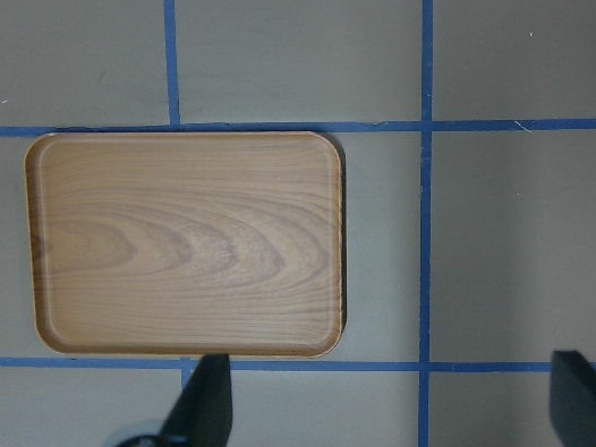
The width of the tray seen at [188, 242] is 12.3 inches.
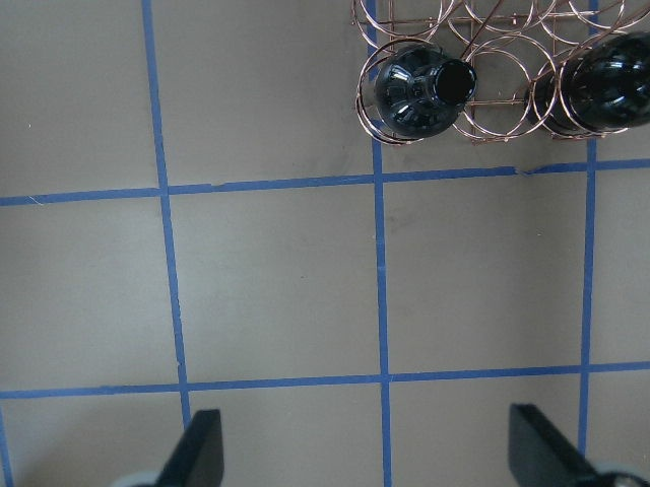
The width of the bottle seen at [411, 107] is 2.8 inches.
